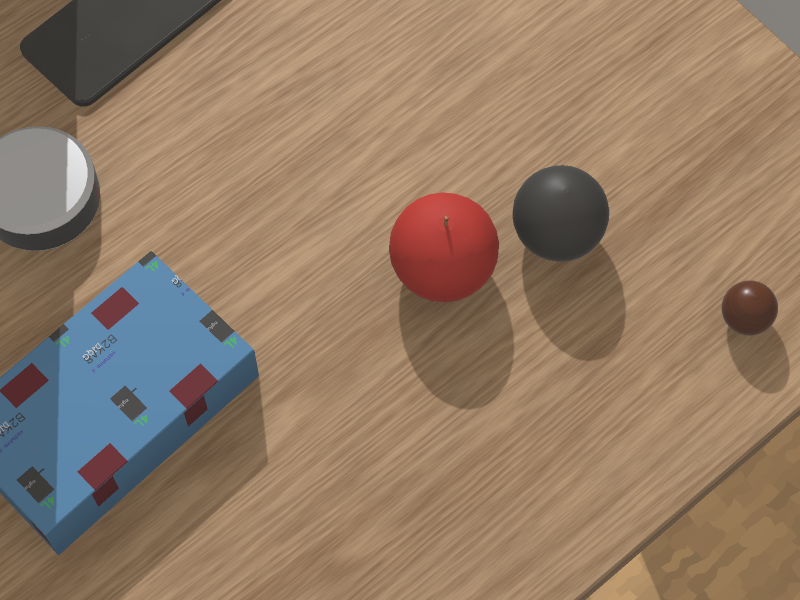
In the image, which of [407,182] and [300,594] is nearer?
[300,594]

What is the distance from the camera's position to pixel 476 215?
1074mm

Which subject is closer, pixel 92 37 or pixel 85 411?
pixel 85 411

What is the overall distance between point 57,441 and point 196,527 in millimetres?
107

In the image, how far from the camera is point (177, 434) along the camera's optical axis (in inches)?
41.35

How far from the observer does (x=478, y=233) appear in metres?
1.07

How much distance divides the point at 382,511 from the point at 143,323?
0.656 feet

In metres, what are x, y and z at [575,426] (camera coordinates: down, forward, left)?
(0.085, 1.081, -0.118)

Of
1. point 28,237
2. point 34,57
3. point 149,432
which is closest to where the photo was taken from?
point 149,432

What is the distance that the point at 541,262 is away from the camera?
1.13 metres

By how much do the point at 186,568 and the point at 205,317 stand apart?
6.45 inches

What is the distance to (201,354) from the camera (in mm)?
1047

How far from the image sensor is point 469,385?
1.09m

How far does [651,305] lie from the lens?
111.8 cm

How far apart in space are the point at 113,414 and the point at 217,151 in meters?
0.23

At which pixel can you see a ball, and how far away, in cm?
(560, 213), 107.6 cm

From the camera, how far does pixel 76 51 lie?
1188mm

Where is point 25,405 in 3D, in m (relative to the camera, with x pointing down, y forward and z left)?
(0.068, 1.031, 0.241)
